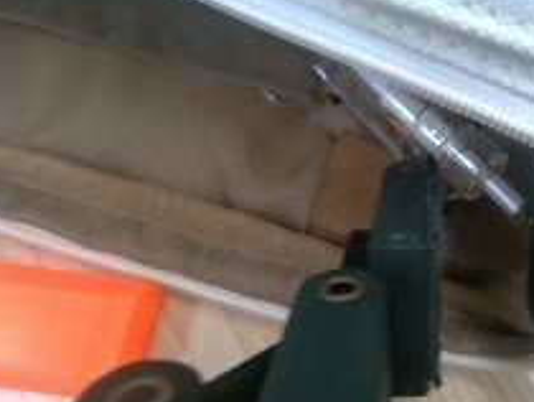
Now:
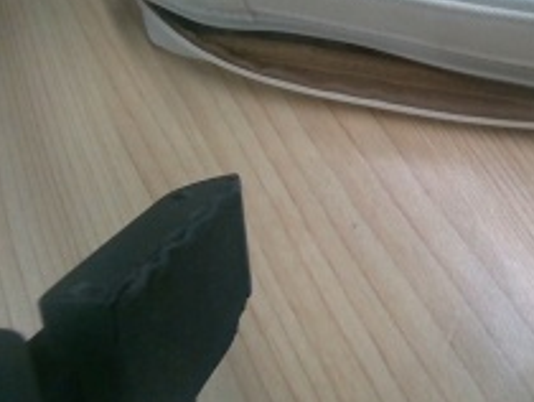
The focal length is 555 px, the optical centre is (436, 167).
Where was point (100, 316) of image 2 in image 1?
on the gripper
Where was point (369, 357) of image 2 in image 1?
out of view
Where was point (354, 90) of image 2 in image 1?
[163, 260]
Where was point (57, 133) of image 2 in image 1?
out of view
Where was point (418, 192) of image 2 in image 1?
out of view
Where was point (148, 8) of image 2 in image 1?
out of view
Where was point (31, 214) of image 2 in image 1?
out of view
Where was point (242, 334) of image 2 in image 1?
out of view
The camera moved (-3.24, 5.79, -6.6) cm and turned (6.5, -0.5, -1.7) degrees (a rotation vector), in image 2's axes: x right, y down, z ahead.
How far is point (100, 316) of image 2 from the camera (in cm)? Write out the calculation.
Same point in image 1: it moves with the camera, so can't triangulate
Estimated depth ≈ 5.9 cm
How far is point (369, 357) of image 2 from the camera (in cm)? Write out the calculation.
Same point in image 1: out of view, so can't triangulate
Estimated depth ≈ 15.1 cm
